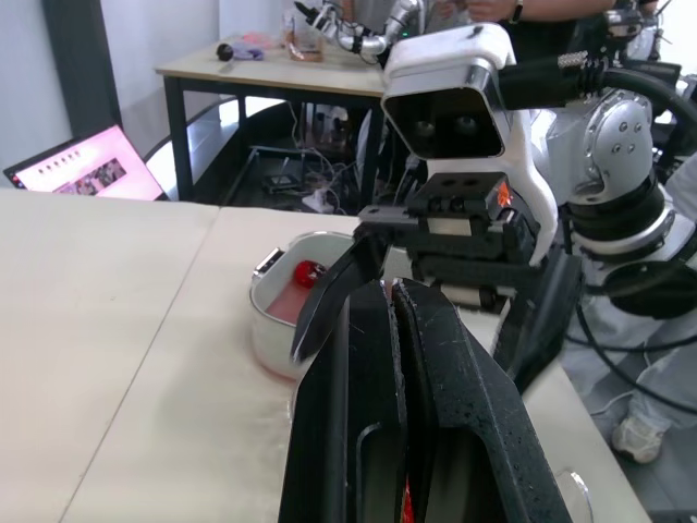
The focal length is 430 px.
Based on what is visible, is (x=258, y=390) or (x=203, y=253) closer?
(x=258, y=390)

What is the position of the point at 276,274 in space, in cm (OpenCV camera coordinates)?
(-6.7, 1.1, 37.7)

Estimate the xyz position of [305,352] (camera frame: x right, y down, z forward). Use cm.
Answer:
(-1.6, 3.2, 15.2)

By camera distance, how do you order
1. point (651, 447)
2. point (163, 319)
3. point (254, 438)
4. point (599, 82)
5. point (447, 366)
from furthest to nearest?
1. point (651, 447)
2. point (163, 319)
3. point (254, 438)
4. point (599, 82)
5. point (447, 366)

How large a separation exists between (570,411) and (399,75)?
33.7 cm

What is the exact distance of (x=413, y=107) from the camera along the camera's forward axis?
155 millimetres

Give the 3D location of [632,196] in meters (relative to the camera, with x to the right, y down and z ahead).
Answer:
(0.163, -0.037, 0.248)

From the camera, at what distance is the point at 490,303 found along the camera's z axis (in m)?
0.176

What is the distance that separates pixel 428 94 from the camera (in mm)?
148

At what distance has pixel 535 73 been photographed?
139 millimetres

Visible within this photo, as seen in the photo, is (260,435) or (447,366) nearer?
(447,366)

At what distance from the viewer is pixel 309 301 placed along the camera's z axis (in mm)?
160

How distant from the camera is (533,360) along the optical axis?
0.142 m

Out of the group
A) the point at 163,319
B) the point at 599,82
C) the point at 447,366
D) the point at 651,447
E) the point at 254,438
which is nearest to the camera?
the point at 447,366

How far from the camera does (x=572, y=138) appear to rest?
223 mm

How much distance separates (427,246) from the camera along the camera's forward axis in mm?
173

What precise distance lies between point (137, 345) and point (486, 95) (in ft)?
1.203

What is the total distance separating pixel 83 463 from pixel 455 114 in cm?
32.3

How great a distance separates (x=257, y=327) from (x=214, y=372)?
0.220 ft

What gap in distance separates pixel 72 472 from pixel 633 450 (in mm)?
1298

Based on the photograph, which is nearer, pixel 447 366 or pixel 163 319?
pixel 447 366

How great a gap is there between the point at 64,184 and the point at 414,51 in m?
0.907

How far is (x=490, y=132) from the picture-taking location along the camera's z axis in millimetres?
155
